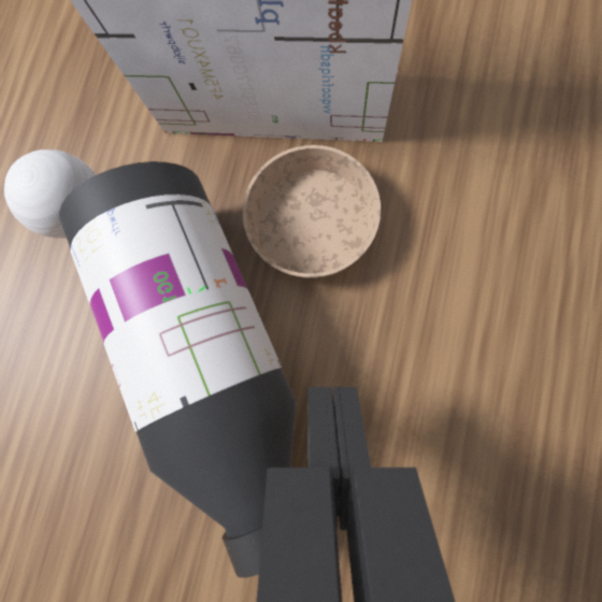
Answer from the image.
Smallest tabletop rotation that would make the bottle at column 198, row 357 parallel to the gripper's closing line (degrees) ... 66 degrees
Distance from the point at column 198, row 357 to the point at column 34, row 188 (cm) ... 10.8 cm
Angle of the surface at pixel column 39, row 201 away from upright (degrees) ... 56 degrees
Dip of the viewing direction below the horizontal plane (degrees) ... 80 degrees
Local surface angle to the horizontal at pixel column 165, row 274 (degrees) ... 16 degrees
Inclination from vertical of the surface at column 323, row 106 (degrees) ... 0 degrees
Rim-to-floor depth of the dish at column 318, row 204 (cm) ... 1.6 cm
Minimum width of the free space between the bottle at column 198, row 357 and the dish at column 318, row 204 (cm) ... 1.0 cm
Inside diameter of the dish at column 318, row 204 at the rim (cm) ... 5.8 cm
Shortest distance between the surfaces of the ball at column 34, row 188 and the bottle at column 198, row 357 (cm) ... 0.8 cm
